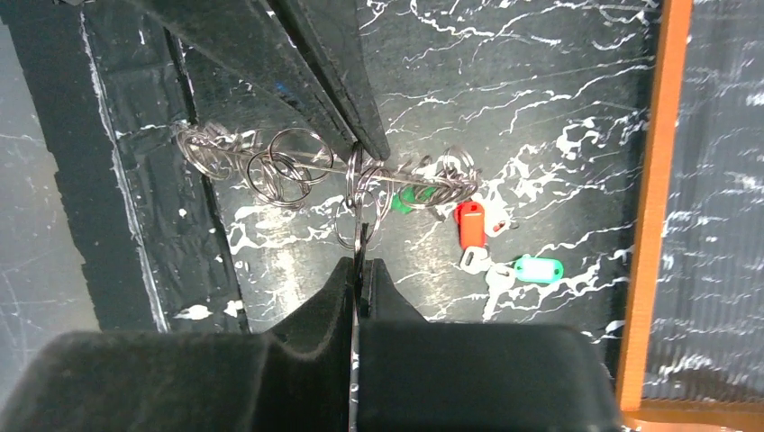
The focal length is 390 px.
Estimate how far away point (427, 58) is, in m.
0.34
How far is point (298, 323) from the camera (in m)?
0.08
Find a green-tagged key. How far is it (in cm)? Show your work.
Location: (540, 270)
Edge pixels: (514, 266), (562, 274)
Span in pixels = sqrt((562 - 514)^2 + (274 - 266)^2) = 49 px
Actual span: about 4.7 cm
Distance from the camera = focal length * actual span / span in pixels = 390 * 4.7 / 49 = 37.4 cm
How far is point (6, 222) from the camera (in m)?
0.33
